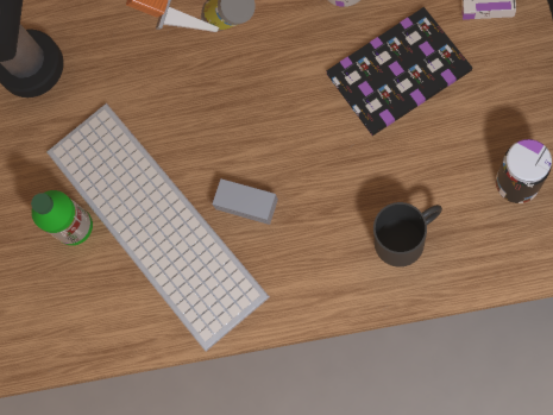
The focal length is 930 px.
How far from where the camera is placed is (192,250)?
148.5 cm

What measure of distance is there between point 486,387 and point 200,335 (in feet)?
2.793

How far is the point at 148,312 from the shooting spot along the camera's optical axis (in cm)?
148.2

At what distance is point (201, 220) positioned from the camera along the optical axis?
4.906 ft

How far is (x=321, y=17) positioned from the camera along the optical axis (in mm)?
1576

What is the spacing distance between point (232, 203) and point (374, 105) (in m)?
0.281

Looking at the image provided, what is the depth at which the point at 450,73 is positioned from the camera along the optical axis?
151.1 cm

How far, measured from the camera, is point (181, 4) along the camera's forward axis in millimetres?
1612

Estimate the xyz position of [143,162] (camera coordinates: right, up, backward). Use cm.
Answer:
(-21.9, 7.4, -152.8)

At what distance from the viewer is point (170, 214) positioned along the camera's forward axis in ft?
4.923

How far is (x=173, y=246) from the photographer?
4.887ft

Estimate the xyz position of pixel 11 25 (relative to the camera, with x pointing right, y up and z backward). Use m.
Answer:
(-0.407, 0.279, -1.418)

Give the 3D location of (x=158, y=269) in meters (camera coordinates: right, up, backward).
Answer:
(-0.187, -0.098, -1.480)

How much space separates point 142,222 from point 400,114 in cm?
45.1

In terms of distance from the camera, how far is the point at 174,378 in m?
2.127
